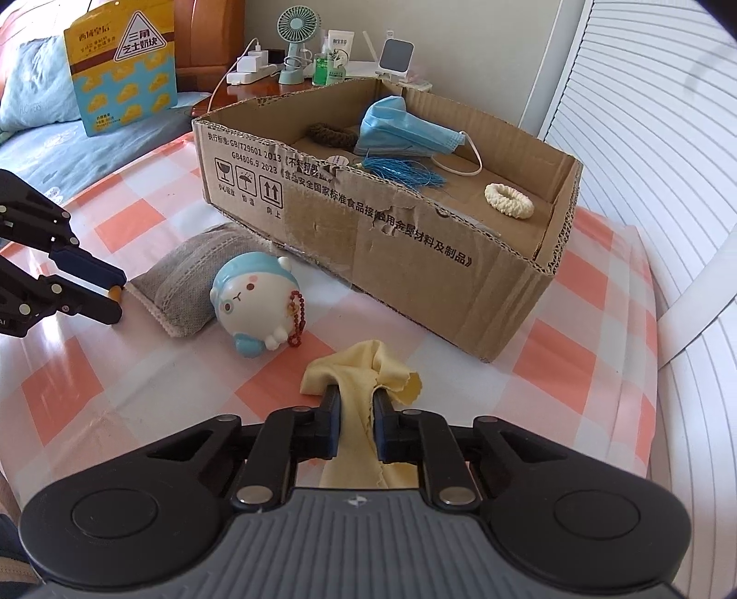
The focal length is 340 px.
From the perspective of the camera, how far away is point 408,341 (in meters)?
0.197

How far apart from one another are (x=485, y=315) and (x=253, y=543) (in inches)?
5.90

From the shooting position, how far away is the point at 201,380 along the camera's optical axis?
0.167 meters

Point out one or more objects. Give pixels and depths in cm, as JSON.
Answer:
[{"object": "blue face mask", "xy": [401, 134], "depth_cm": 27.8}, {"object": "open cardboard box", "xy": [415, 258], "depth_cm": 16.9}, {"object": "yellow snack bag", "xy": [122, 69], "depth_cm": 45.2}, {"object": "grey pouch", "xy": [189, 286], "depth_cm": 17.9}, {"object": "bunched yellow cloth", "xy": [364, 373], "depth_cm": 14.6}, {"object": "wooden side table", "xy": [258, 83], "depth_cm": 68.0}]

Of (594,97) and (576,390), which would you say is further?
(594,97)

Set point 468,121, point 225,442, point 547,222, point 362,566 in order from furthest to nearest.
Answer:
point 468,121
point 547,222
point 225,442
point 362,566

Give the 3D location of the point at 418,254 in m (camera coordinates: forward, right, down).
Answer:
(0.166, 0.031, -0.030)

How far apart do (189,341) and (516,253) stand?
175 millimetres

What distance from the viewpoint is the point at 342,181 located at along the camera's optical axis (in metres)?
0.164

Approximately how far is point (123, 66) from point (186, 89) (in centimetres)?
26.0

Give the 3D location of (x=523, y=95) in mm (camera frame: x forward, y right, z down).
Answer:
(730, 467, -617)

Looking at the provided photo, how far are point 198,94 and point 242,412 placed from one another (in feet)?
2.859

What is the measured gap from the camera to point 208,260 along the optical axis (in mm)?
190

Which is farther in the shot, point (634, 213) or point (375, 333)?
point (634, 213)

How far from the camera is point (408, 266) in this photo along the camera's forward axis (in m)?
0.175

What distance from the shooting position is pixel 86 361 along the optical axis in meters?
0.160

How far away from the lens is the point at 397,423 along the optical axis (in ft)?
0.321

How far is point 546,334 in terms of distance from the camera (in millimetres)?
210
